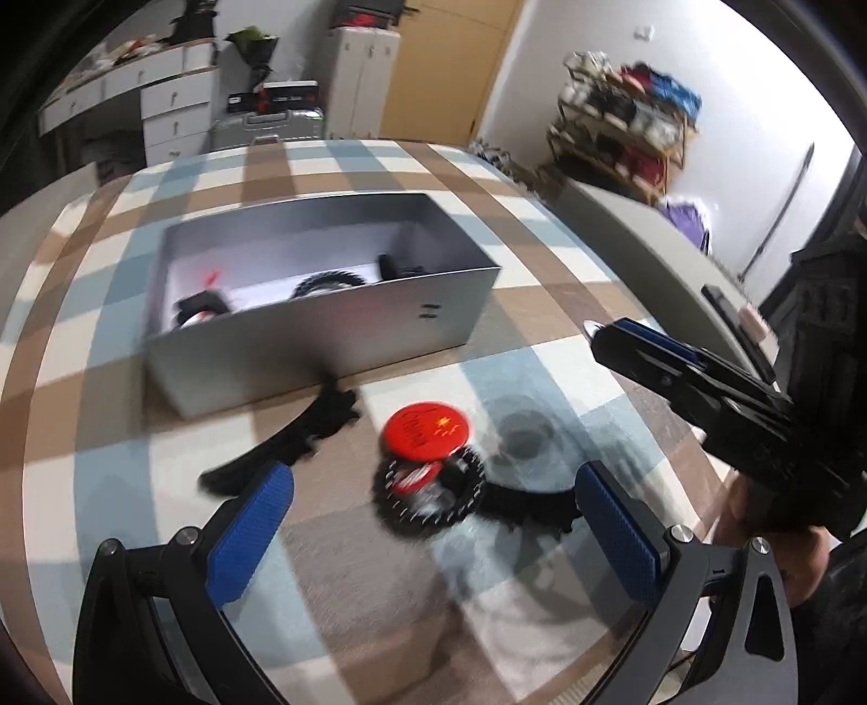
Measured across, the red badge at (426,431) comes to 4 cm.
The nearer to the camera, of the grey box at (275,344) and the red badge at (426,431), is the grey box.
